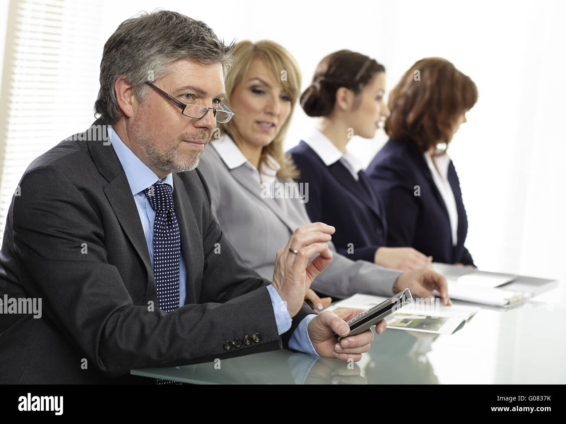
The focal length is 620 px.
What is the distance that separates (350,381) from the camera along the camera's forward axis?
1.36 metres

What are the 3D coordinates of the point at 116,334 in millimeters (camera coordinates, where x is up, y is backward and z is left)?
(-249, -1253, 337)

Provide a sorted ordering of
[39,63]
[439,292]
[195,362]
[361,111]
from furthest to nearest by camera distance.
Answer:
[361,111]
[39,63]
[439,292]
[195,362]

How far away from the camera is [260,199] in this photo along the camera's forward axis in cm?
247

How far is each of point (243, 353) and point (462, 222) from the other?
8.45 feet

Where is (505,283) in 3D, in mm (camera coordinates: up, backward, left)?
(-309, -2667, -965)

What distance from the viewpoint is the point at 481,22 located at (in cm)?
524

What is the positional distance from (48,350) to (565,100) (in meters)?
4.75

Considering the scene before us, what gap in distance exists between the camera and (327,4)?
17.2 feet

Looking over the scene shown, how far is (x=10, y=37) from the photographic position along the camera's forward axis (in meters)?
2.67

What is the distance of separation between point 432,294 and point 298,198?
2.70 ft

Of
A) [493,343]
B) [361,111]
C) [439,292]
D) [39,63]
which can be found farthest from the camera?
[361,111]

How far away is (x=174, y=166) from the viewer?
159 cm

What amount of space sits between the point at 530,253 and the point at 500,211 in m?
0.42

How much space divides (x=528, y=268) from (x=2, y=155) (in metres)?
4.16

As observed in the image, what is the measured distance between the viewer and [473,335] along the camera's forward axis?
5.95ft

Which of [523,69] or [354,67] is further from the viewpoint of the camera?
[523,69]

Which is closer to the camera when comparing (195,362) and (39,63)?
(195,362)

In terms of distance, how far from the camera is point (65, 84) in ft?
9.68

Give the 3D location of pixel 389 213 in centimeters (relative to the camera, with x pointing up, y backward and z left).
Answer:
(-1, -347, -60)

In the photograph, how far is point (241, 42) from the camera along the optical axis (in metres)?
2.59

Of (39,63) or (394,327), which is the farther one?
(39,63)

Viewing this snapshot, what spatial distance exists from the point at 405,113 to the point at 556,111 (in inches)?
81.6
